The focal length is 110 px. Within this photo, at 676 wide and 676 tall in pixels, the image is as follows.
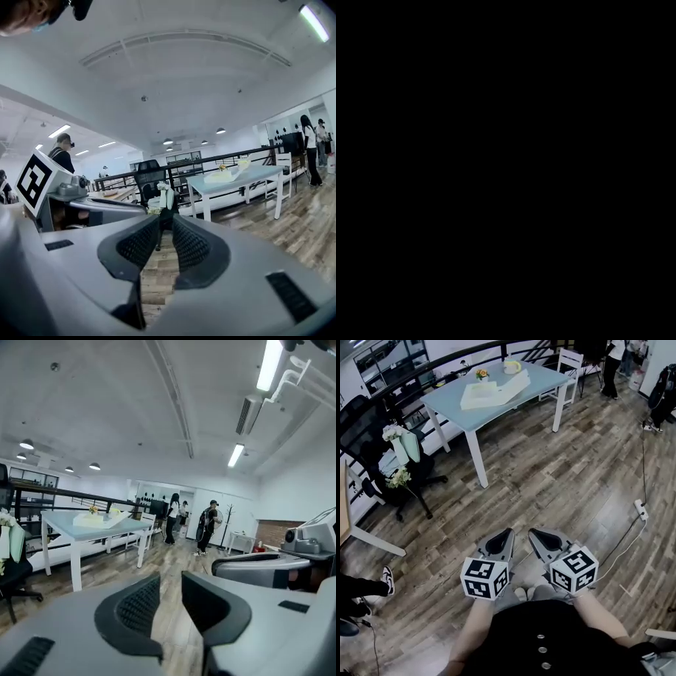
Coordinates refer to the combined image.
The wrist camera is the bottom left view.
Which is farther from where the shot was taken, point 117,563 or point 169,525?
point 169,525

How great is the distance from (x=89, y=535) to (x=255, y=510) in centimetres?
487.5

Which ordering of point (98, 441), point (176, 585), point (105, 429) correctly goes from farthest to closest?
point (98, 441), point (105, 429), point (176, 585)

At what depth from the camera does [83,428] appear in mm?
3047

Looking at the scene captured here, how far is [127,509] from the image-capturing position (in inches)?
198.74

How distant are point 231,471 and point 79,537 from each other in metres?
4.923

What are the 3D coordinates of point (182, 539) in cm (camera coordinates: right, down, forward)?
(56.6, 123.5, 423.4)

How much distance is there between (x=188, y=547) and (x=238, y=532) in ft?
6.710

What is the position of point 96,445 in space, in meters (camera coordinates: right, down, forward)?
(-3.292, -2.945, 4.370)

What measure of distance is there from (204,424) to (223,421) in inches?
19.37

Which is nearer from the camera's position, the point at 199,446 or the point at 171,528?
the point at 171,528

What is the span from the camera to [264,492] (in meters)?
3.291

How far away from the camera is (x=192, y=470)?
4.457 meters

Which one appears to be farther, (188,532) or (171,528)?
(188,532)

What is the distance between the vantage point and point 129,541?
8.186ft

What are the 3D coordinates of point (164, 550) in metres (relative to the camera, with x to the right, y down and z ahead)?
(-0.088, 1.078, 2.696)

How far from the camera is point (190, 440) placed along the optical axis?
3323 mm

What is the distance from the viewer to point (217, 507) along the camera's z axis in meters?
4.052

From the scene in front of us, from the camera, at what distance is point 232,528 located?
378.0 cm

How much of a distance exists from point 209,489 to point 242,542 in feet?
7.871

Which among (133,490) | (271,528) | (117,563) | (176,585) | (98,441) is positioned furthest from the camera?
(133,490)

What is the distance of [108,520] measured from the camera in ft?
4.294

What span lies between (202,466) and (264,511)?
9.419ft
